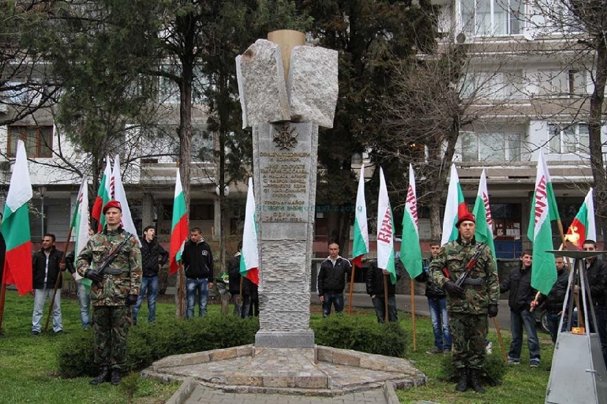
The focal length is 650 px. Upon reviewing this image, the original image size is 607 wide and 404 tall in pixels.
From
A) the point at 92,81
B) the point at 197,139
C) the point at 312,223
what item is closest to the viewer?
the point at 312,223

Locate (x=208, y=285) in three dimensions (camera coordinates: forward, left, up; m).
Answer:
(12.91, 1.87, -1.65)

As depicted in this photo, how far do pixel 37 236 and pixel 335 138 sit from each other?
19.2 metres

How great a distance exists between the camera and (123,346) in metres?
7.51

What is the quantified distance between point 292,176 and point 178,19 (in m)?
8.23

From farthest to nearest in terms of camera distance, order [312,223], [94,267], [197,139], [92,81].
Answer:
[197,139], [92,81], [312,223], [94,267]

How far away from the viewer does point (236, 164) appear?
2109 centimetres

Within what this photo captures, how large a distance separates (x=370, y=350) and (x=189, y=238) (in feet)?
17.8

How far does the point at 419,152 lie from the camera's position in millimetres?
21734

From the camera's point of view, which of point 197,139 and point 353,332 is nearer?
point 353,332

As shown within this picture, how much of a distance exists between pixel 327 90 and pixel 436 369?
4.19 metres

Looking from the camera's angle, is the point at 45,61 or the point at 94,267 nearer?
the point at 94,267

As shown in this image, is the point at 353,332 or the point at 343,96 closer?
the point at 353,332

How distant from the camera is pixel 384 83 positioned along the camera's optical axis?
21781mm

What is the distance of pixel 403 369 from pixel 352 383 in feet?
3.35

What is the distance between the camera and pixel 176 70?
57.3 ft

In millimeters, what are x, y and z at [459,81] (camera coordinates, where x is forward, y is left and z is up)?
(20062, -4795, 3715)

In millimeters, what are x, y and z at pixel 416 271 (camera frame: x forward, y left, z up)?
(11133, -1932, -1181)

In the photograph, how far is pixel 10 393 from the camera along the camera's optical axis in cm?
691

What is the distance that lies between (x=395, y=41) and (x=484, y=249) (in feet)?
51.6

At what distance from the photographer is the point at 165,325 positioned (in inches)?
360

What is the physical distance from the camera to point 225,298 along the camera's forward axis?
16.7 meters

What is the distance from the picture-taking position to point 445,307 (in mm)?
10820
